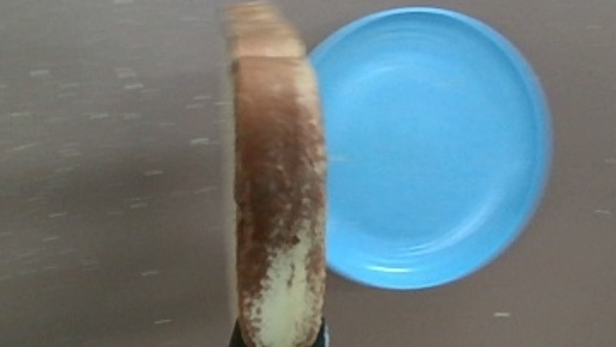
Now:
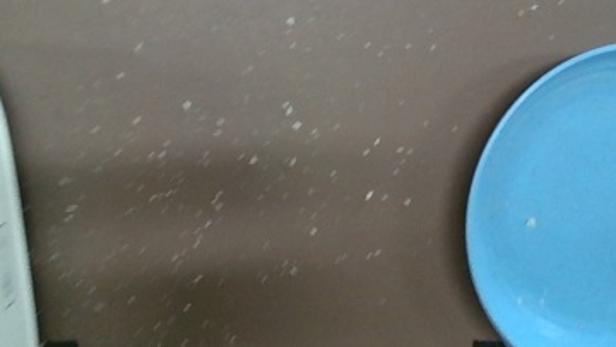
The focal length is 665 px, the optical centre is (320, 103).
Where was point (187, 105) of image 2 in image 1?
[40, 72]
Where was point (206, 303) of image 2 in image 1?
[66, 234]
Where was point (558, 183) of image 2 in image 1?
[357, 126]
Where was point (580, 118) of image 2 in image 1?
[373, 72]
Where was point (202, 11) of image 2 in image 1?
out of view
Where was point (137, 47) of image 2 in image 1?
out of view
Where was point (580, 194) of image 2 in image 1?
[377, 134]
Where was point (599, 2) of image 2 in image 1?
out of view
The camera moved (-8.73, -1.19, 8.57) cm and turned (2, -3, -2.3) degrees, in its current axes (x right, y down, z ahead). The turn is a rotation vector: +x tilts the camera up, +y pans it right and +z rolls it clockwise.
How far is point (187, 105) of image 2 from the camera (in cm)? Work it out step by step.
In image 1: (40, 72)
Lens distortion: small
Without the rotation = (40, 72) rotated by (-2, 3, 2.3) degrees = (81, 85)
Disparity in x = 81 - 187 = -106 px
Pixels from centre = 81 - 320 = -239 px
Depth = (focal length × move right - pixels from centre × move ahead) / disparity = (665 × (-8.73) - (-239) × 8.57) / (-106) = (-5805.45 - (-2048.23)) / (-106) = -3757.22 / (-106) = 35.4 cm
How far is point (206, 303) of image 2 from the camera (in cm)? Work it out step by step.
In image 1: (66, 234)
Lens distortion: small
Without the rotation = (66, 234) rotated by (-2, 3, 2.3) degrees = (98, 246)
Disparity in x = 98 - 206 = -108 px
Pixels from centre = 98 - 320 = -222 px
Depth = (focal length × move right - pixels from centre × move ahead) / disparity = (665 × (-8.73) - (-222) × 8.57) / (-108) = (-5805.45 - (-1902.54)) / (-108) = -3902.91 / (-108) = 36.1 cm
